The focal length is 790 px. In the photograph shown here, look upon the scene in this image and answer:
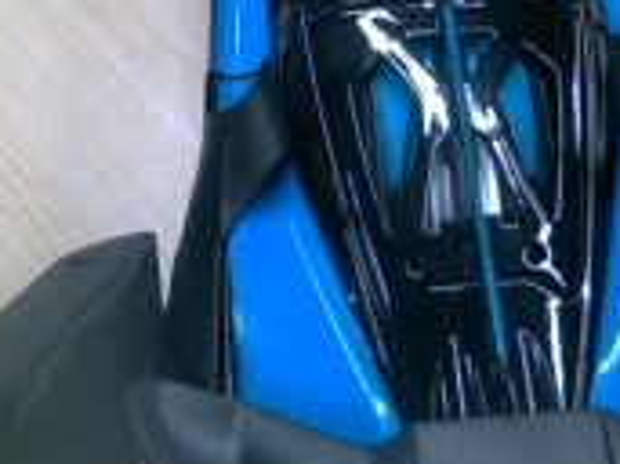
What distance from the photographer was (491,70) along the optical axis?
0.08 meters

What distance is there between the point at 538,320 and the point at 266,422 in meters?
0.03

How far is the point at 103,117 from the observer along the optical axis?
13.6 cm

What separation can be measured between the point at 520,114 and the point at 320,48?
0.02 metres

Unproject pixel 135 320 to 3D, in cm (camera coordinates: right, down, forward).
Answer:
(-1.7, 0.9, 8.2)

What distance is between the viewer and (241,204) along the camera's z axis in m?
0.08

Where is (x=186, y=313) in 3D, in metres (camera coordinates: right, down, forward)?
(-0.011, 0.008, 0.076)

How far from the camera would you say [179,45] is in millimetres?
142

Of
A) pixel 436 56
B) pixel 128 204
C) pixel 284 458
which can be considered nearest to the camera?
pixel 284 458

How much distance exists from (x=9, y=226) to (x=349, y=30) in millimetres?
70

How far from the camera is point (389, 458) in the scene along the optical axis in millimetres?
61

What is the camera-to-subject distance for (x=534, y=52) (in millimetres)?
81

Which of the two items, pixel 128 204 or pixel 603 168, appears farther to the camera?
pixel 128 204

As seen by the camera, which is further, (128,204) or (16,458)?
(128,204)

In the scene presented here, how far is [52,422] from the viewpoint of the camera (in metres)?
0.07

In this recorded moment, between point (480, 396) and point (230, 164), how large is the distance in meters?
0.04

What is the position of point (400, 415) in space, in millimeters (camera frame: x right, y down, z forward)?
(8, 16, 69)

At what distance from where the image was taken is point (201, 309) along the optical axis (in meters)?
0.07

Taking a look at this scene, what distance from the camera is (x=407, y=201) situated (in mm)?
76

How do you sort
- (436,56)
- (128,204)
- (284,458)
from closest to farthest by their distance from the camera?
(284,458), (436,56), (128,204)

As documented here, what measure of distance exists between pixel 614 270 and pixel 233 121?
1.67 inches

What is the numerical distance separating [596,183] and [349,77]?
2.7 cm
